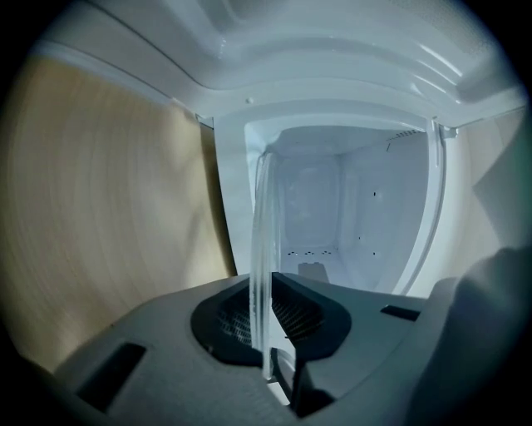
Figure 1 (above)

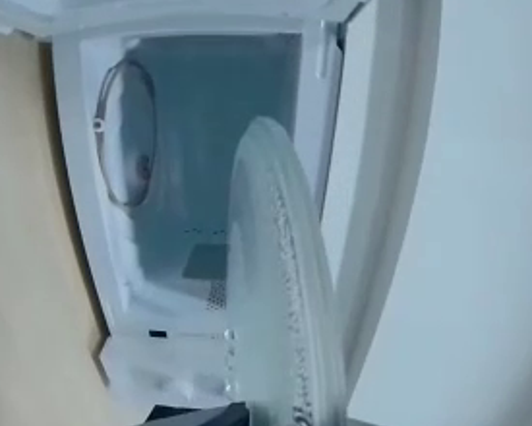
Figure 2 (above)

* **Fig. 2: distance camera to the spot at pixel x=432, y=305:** 103.9cm
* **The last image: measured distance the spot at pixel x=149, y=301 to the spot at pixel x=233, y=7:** 31.2cm
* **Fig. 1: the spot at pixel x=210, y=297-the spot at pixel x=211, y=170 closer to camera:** the spot at pixel x=210, y=297
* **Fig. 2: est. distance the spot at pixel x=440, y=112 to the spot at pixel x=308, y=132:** 84.5cm
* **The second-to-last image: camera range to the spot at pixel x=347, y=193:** 29.8cm
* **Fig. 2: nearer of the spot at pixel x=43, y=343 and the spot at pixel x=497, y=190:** the spot at pixel x=43, y=343
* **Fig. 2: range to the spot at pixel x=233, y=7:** 17.8cm
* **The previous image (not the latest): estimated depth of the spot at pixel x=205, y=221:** 11.9cm
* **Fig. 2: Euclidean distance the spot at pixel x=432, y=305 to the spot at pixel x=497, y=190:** 50.4cm
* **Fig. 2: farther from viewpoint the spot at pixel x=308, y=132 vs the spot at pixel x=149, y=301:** the spot at pixel x=149, y=301
